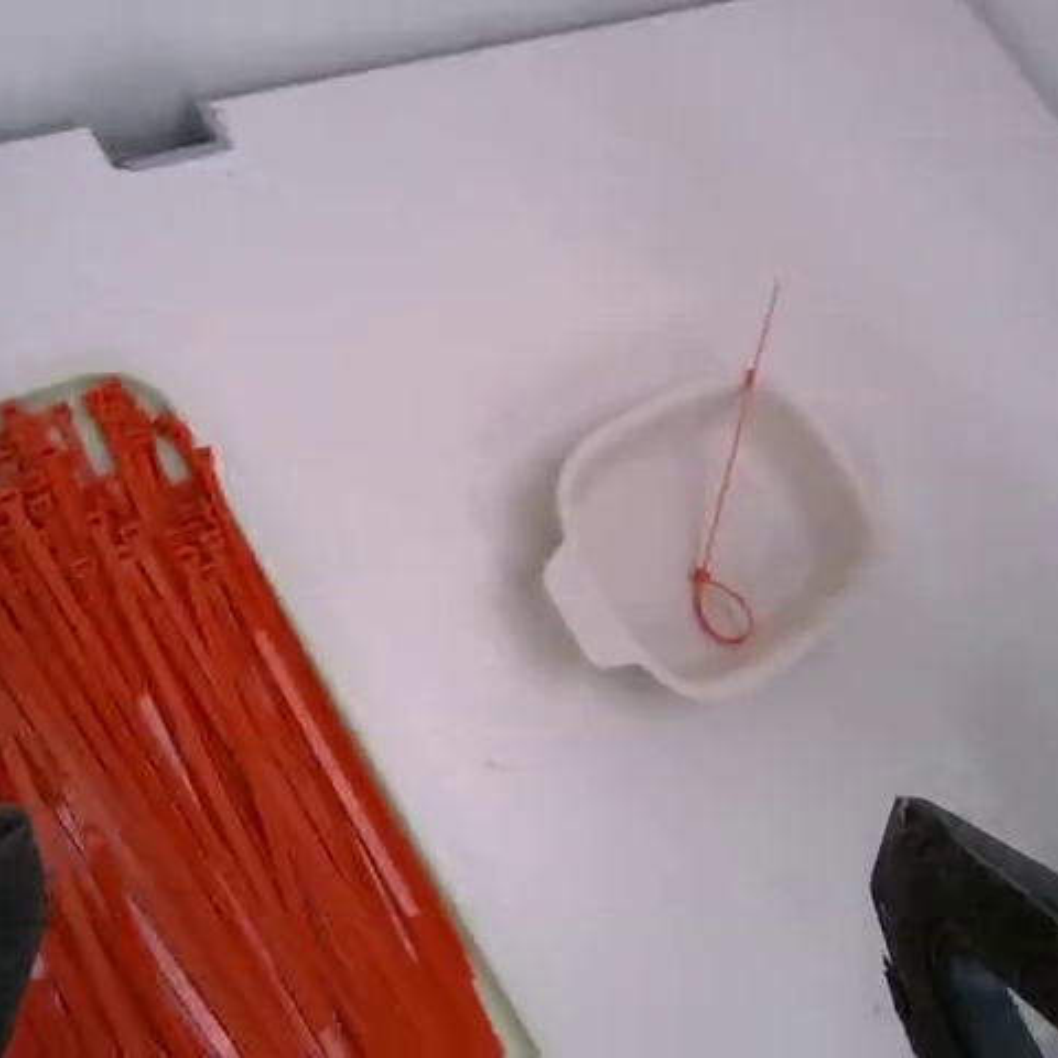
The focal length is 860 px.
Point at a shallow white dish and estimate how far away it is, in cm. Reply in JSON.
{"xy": [638, 486], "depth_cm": 47.5}
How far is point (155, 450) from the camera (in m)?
0.377
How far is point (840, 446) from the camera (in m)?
0.494
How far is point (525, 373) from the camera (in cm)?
47.8
